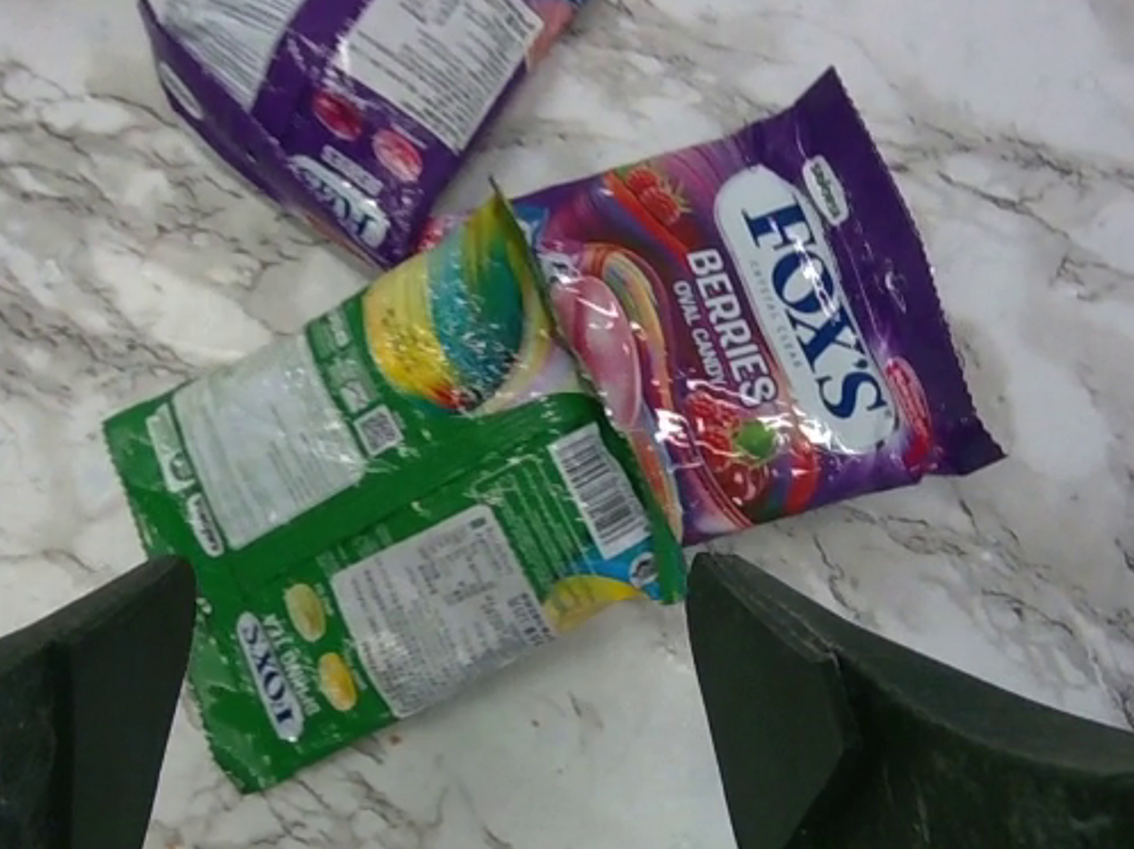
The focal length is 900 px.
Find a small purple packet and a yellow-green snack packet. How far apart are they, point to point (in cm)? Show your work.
Small purple packet: pixel (352, 42), depth ≈ 28.4 cm
Yellow-green snack packet: pixel (398, 494), depth ≈ 26.7 cm
Gap across the image ≈ 14.4 cm
Depth gap = 28.4 − 26.7 = 1.7 cm
Total distance = √(gap across the image² + depth gap²) = √(14.4² + 1.7²) = 14.5 cm
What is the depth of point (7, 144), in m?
0.33
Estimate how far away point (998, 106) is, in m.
0.31
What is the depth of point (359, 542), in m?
0.28
